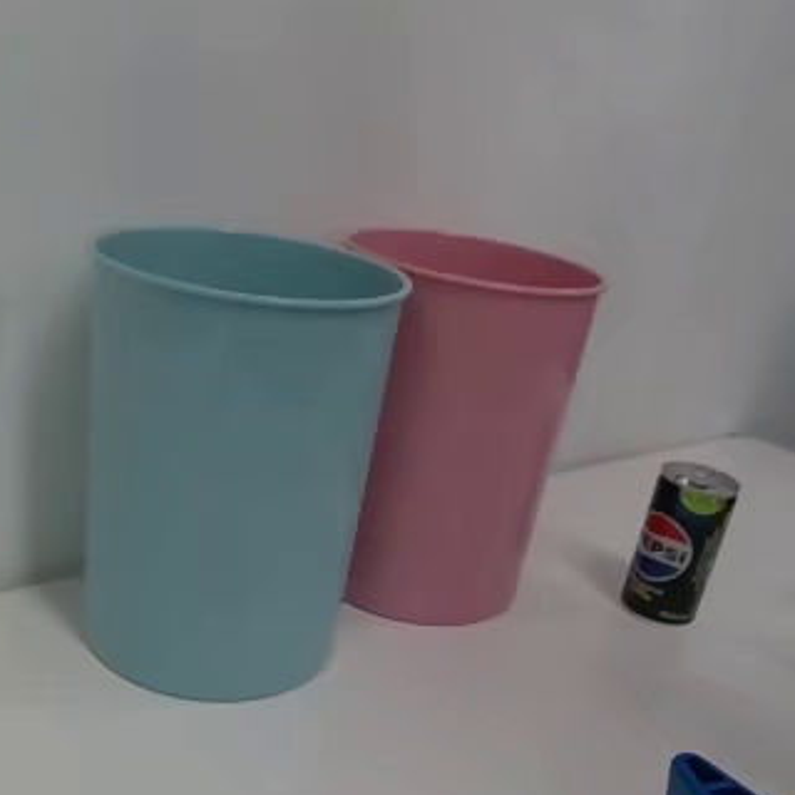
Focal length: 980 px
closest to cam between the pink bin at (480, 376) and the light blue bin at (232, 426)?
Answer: light blue bin
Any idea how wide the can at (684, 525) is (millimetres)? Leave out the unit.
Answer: 50
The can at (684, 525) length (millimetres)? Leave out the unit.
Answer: 109
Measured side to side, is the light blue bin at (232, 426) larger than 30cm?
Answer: nope
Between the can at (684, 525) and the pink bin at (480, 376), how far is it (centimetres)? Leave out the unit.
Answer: 18.6
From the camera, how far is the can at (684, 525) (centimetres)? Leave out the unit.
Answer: 62.8
